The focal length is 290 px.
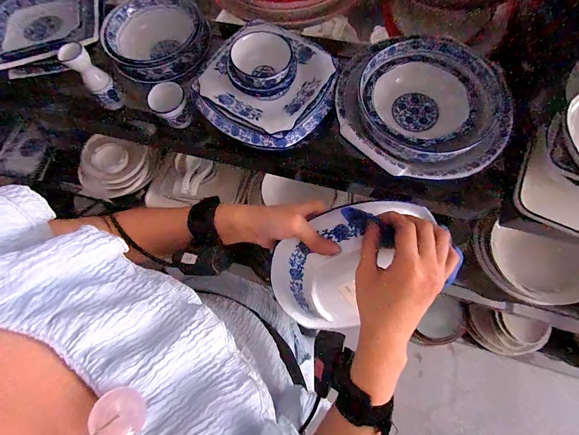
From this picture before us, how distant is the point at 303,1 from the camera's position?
579 millimetres

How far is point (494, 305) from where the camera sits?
0.824 meters

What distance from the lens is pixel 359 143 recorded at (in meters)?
0.472

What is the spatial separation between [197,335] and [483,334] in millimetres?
1246

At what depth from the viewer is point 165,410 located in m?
0.189

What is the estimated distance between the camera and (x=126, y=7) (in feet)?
1.878

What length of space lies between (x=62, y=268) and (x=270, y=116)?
379mm

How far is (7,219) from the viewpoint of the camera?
0.184m

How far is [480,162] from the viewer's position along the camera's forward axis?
458 mm

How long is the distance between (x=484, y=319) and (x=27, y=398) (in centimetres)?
131.4

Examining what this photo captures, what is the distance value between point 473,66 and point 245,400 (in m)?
0.603

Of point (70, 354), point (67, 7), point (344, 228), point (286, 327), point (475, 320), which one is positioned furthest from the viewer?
point (475, 320)

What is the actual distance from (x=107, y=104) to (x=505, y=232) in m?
1.062

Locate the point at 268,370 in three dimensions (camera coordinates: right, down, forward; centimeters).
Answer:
(-2.6, 19.1, 35.5)

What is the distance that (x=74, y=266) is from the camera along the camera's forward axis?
198 mm

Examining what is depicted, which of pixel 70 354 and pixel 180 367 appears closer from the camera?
pixel 70 354

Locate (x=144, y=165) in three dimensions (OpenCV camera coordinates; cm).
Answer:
(-44.7, -16.0, 87.8)

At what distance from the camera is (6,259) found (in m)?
0.171

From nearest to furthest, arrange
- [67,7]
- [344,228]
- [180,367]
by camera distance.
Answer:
[180,367]
[344,228]
[67,7]

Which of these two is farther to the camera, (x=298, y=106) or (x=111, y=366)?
(x=298, y=106)

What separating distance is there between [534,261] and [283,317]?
2.395 ft

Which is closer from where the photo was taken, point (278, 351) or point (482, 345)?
point (278, 351)

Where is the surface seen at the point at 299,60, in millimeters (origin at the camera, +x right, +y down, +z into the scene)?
(18, -285, 518)
